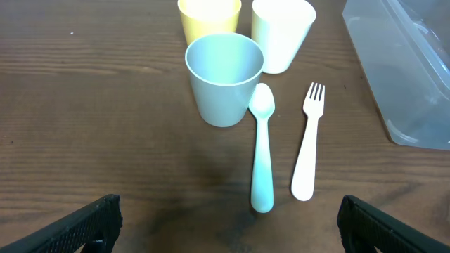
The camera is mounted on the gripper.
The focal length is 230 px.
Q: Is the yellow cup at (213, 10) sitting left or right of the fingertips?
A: Left for the yellow cup at (213, 10).
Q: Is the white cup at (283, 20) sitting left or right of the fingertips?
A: Right for the white cup at (283, 20).
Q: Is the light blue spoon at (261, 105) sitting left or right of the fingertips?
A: Right for the light blue spoon at (261, 105).
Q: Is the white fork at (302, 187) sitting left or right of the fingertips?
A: Right for the white fork at (302, 187).
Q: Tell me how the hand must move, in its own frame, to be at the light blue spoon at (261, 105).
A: Go 2 inches right, 1 inch down and 8 inches forward.
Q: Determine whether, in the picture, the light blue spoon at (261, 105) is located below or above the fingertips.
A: The light blue spoon at (261, 105) appears above the fingertips in the picture.
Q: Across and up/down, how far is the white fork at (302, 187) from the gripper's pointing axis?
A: The alignment correction needed for the white fork at (302, 187) in the gripper's frame is 3 inches right and 3 inches down.
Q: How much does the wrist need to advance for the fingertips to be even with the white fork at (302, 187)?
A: Estimated 4 inches.
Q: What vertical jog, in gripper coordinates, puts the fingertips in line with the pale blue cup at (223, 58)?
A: In gripper coordinates, the vertical correction needed to align with the pale blue cup at (223, 58) is 1 inch up.
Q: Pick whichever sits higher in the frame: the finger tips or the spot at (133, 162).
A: In the frame, the spot at (133, 162) appears higher than the finger tips.
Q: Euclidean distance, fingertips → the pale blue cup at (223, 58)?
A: About 8 inches.
